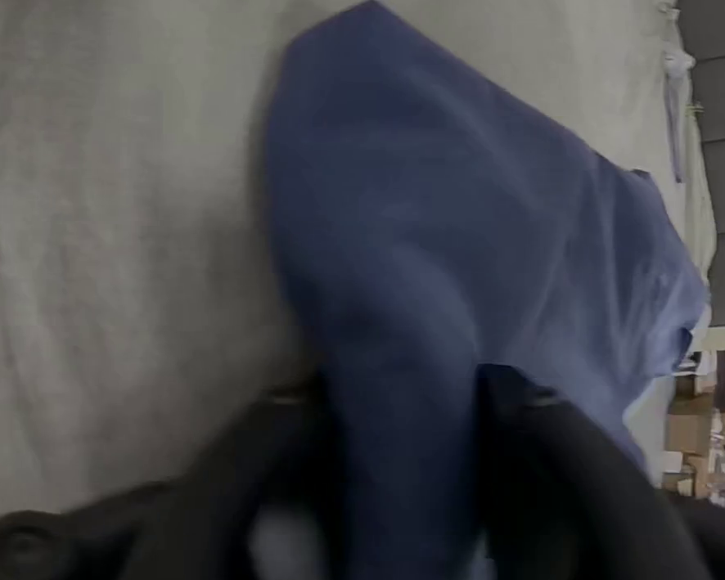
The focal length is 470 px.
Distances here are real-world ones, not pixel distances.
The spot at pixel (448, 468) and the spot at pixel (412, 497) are 9 millimeters apart.
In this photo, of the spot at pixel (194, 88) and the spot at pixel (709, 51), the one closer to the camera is the spot at pixel (194, 88).
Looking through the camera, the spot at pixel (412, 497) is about 90 millimeters away.
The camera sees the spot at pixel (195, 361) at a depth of 84 millimeters.
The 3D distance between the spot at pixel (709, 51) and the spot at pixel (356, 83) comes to 892 millimeters.
